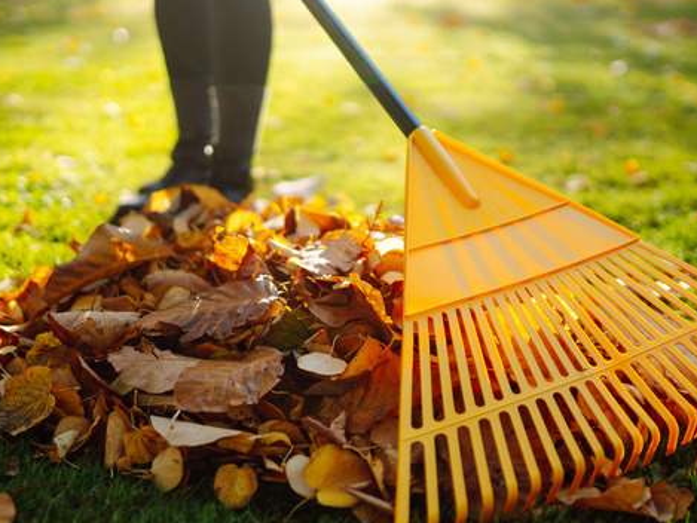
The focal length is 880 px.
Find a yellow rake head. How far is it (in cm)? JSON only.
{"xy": [558, 345], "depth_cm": 98.0}
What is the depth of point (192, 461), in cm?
97.5
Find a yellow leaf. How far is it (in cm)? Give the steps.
Position in the image: (26, 400)
Endpoints: (5, 430), (48, 369)
Apparent size = √((48 - 5)² + (430 - 369)²) = 75 px
Real size ≈ 8.7 cm
Depth = focal length · real size / apparent size = 880 · 8.7 / 75 = 102.1 cm
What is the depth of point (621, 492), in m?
0.908
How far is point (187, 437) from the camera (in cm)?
95.2
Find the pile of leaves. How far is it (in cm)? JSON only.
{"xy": [208, 351], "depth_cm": 106.9}
